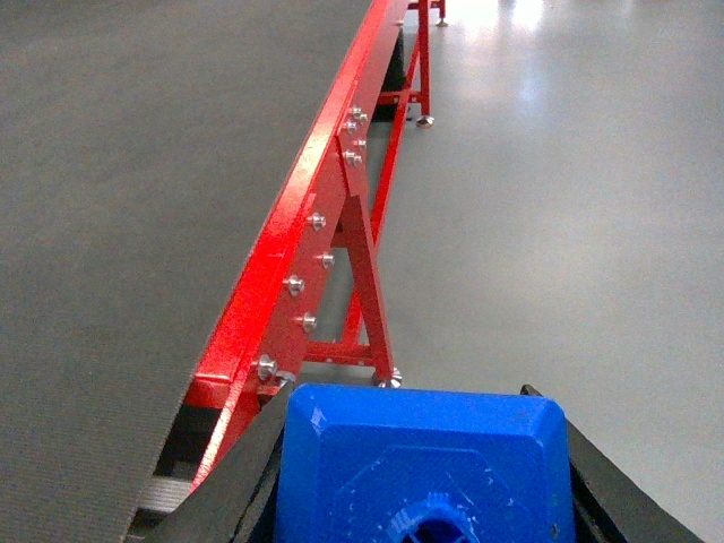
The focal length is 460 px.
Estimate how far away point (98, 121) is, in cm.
63.3
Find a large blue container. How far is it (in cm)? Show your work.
Position in the image: (386, 466)
Opposite edges: (283, 463), (568, 463)
Size in the image = 568 - 283 = 285 px
Physical size ≈ 4.2 cm
Distance = focal length × physical size / size in the image = 460 × 4.2 / 285 = 6.8 cm
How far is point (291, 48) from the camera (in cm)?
75.3
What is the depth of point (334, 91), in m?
0.619
